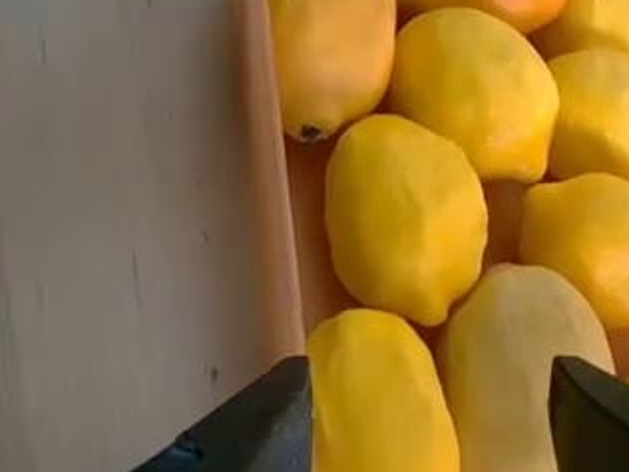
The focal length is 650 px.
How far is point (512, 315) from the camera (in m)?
0.189
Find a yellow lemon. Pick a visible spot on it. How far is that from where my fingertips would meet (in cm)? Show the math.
Where the fingertips would meet: pixel (429, 397), depth ≈ 10.9 cm
Yellow lemon: pixel (474, 88), depth ≈ 21.3 cm
Ahead = object depth − fingertip depth = 21.3 − 10.9 = 10.4 cm
Right of the fingertips ≈ 2.5 cm
Down from the fingertips ≈ -8.4 cm
Straight-line distance = √(ahead² + right² + down²) = √(10.4² + 2.5² + (-8.4)²) = 13.6 cm
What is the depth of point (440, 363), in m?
0.191
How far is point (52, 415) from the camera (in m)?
0.184
